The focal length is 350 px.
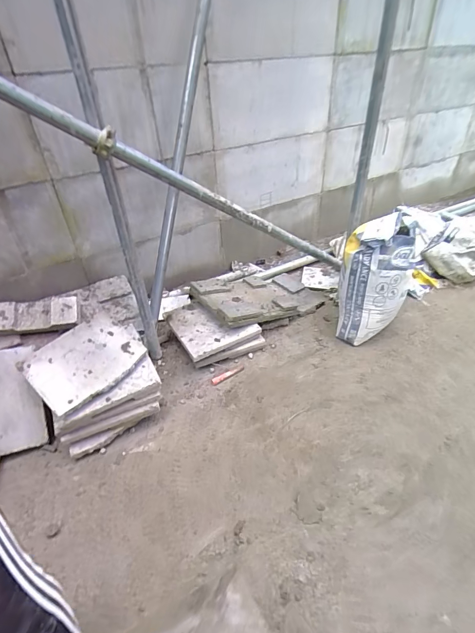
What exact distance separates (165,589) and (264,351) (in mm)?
904

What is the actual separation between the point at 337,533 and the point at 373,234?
40.44 inches

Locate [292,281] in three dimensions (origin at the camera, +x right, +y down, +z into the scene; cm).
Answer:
(30.4, -19.4, 193.3)

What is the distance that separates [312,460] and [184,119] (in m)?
1.266

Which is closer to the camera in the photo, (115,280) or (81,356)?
(81,356)

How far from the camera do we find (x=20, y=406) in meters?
1.190

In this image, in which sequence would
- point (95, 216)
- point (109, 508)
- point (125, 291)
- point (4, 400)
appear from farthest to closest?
point (125, 291), point (95, 216), point (4, 400), point (109, 508)

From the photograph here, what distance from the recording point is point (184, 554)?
94.7cm

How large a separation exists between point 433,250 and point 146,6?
1609mm

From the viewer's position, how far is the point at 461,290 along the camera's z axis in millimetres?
1819

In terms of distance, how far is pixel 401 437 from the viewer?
118.7 cm

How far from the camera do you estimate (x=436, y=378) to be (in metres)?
1.386

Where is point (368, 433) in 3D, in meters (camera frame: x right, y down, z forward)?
(0.449, 0.404, 1.207)

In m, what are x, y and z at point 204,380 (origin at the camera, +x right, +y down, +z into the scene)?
(-0.133, 0.262, 1.426)

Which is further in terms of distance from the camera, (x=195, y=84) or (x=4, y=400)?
(x=195, y=84)

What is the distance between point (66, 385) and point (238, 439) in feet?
1.960

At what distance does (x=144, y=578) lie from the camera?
35.88 inches

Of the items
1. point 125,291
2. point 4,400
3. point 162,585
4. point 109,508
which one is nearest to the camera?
point 162,585

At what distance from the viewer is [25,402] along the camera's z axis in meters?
1.195

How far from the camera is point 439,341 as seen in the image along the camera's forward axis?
1.549 metres

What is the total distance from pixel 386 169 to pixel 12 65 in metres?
2.074

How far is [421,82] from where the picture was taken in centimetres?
202.1

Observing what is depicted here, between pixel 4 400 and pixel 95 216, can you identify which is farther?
pixel 95 216
